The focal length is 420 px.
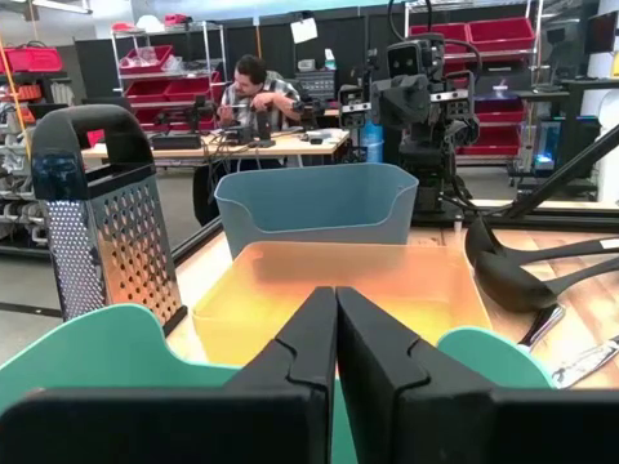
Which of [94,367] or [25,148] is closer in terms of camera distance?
[94,367]

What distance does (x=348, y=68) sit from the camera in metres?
3.739

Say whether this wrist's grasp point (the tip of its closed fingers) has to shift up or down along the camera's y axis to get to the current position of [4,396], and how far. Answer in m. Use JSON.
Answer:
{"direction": "down", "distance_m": 0.040}

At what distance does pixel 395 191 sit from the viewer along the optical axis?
66.2 centimetres

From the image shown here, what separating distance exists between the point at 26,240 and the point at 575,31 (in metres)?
4.570

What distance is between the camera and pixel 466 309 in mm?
416

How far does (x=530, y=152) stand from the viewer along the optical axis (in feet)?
11.888

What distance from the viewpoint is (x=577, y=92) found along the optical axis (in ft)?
10.976

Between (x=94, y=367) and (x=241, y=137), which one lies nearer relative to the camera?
(x=94, y=367)

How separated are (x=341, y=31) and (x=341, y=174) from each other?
342.8 cm

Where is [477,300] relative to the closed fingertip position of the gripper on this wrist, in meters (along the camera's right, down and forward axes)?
(0.146, 0.043, 0.274)

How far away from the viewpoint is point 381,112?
548 mm

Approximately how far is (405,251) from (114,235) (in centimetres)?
31.8

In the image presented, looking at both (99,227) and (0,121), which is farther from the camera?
(0,121)

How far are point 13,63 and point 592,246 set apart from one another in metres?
2.967

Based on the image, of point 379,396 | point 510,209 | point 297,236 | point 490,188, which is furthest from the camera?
point 490,188

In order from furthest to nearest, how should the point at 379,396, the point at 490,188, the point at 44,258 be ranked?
the point at 490,188 → the point at 44,258 → the point at 379,396

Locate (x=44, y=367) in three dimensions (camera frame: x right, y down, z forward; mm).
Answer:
(-101, 52, 154)

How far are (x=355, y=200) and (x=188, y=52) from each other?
12.916ft

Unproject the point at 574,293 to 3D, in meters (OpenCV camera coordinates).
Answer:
(0.320, 0.074, 0.509)

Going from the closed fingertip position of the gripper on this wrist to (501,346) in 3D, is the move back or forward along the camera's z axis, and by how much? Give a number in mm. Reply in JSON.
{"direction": "forward", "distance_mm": 21}

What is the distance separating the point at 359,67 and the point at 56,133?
3.713 m

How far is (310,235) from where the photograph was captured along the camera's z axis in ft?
1.775

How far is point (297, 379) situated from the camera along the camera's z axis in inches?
2.38

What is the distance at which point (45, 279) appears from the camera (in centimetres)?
258.2

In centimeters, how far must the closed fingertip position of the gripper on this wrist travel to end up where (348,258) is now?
40.9

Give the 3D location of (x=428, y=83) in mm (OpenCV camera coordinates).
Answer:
(157, -196, 553)
